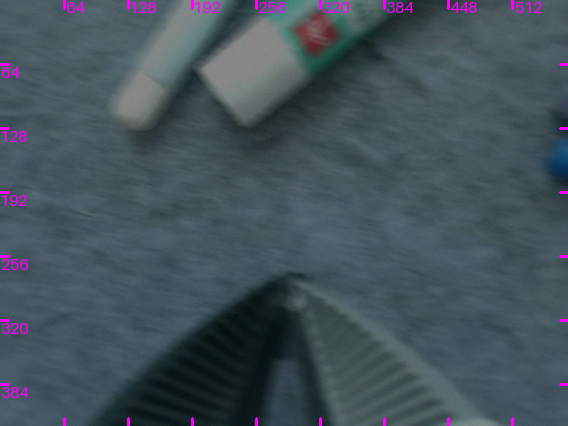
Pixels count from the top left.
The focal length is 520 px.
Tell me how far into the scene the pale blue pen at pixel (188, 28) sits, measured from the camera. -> about 5.5 inches
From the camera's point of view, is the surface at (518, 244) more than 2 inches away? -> yes
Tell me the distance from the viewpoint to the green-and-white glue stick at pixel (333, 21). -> about 4.9 inches
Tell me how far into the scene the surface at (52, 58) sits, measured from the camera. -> about 6.1 inches
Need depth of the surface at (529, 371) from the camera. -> about 4.9 inches
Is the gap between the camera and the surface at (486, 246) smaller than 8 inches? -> yes
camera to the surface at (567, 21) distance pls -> about 5.2 inches
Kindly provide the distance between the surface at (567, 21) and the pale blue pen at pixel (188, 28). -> about 3.9 inches
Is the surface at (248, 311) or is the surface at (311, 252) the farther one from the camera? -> the surface at (311, 252)
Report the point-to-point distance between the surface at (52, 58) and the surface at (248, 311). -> about 3.9 inches
